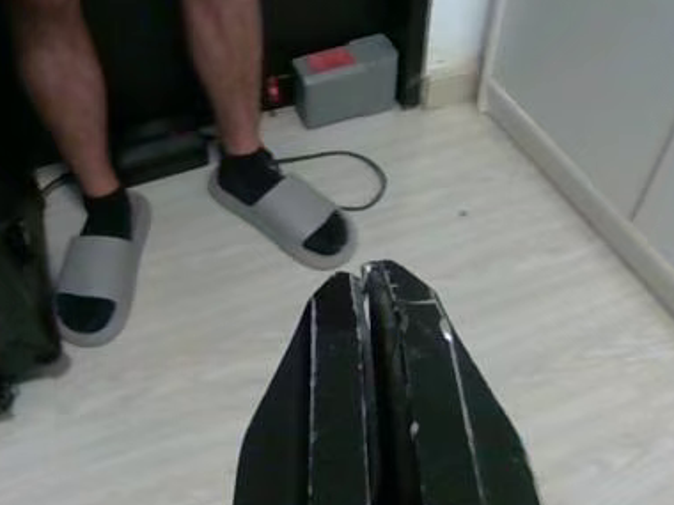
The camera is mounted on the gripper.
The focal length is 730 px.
Question: 0.2 metres of clearance, enough for the grey box?
(a) No (b) Yes
Answer: (b)

Question: Along its longest axis, how long is the grey box?
(a) 0.2 metres (b) 0.3 metres
Answer: (a)

